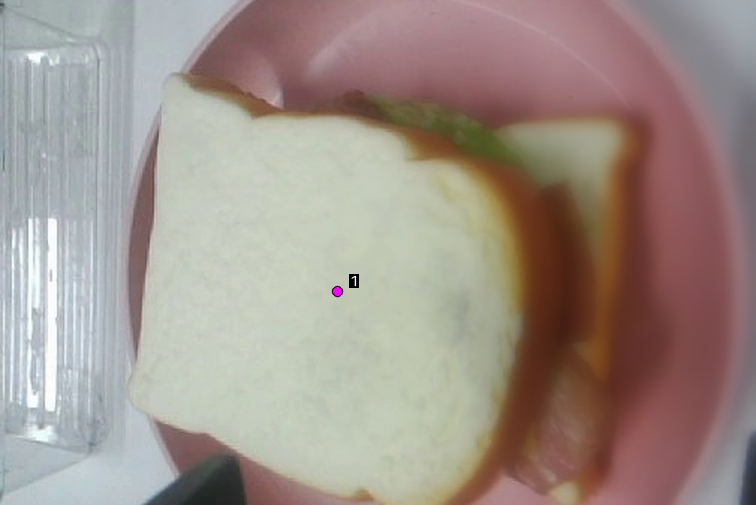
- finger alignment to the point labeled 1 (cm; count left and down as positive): [3.6, -0.5]
